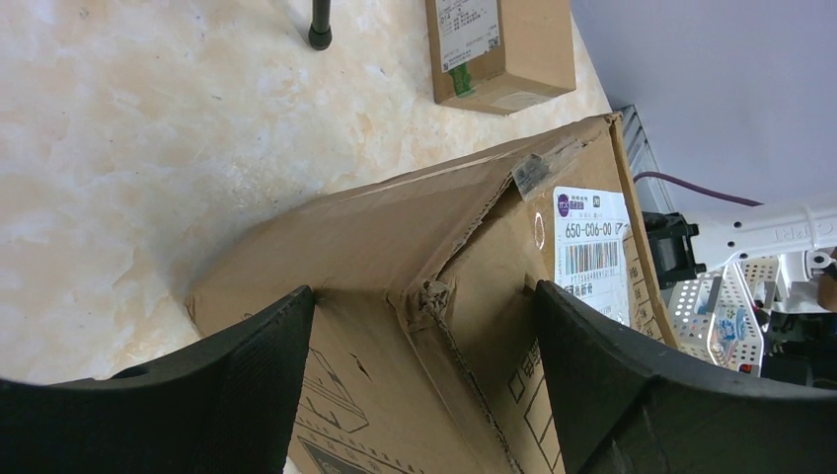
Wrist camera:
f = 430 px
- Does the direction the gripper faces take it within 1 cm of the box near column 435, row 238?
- No.
